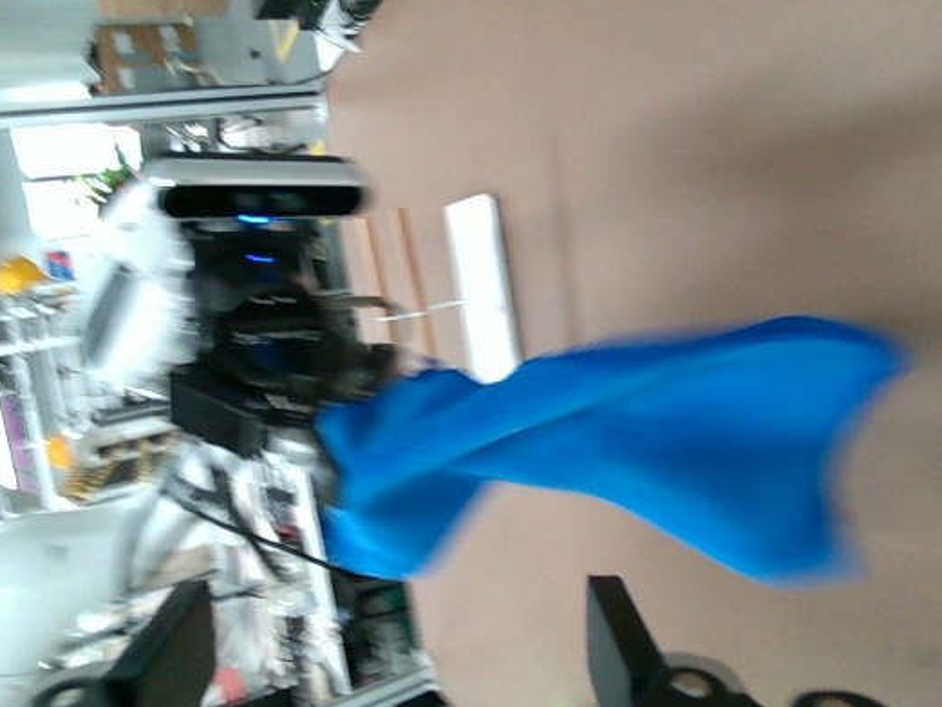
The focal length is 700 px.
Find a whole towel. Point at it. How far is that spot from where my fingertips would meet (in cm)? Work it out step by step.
Where the fingertips would meet: pixel (399, 595), depth ≈ 16.4 cm
Whole towel: pixel (713, 436), depth ≈ 29.7 cm
Ahead = object depth − fingertip depth = 29.7 − 16.4 = 13.3 cm
Right of the fingertips ≈ 12.4 cm
Down from the fingertips ≈ -1.9 cm
Total distance = √(ahead² + right² + down²) = √(13.3² + 12.4² + (-1.9)²) = 18.3 cm
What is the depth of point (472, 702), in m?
1.199
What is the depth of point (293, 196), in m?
0.349
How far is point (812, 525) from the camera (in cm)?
28.4
